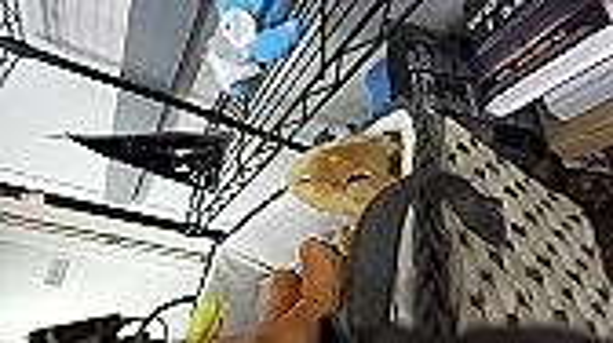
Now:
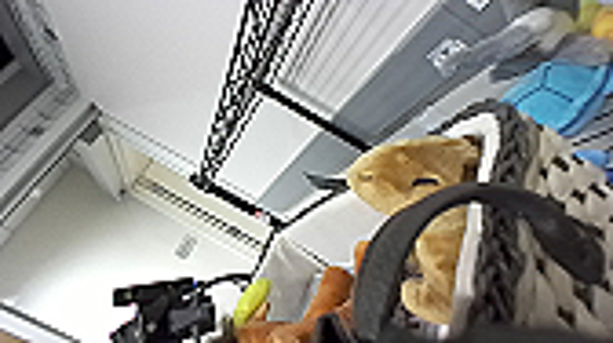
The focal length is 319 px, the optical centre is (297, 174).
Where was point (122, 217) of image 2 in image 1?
out of view
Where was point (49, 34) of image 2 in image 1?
out of view
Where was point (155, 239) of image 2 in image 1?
[10, 274]
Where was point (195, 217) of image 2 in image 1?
[61, 235]
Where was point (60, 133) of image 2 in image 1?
out of view
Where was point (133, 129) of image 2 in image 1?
out of view
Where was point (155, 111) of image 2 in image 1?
out of view
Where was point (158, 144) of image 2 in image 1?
out of view
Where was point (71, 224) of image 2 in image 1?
out of view
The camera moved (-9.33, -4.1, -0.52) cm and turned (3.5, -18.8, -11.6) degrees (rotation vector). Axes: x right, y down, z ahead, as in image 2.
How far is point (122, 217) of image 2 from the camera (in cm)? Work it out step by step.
Same point in image 1: out of view, so can't triangulate
Depth ≈ 281.5 cm
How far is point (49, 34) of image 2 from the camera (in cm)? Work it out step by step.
Same point in image 1: out of view, so can't triangulate
Depth ≈ 124.2 cm
